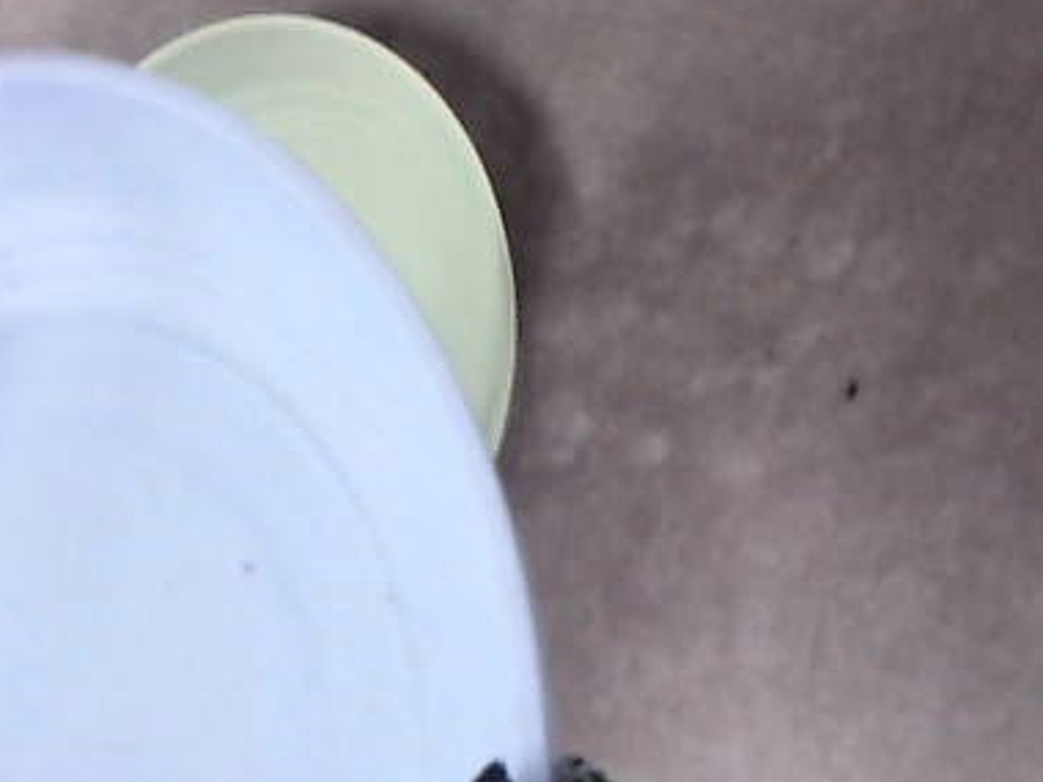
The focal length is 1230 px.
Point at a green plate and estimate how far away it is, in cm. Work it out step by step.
Location: (319, 86)
Opposite edges: (233, 19), (515, 326)
Apparent size = sqrt((515 - 233)^2 + (326 - 19)^2) = 417 px
Actual size ≈ 12.9 cm
Depth = focal length * actual size / apparent size = 1230 * 12.9 / 417 = 38.1 cm
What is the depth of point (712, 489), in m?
0.332
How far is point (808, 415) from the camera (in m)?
0.320
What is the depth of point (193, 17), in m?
0.418
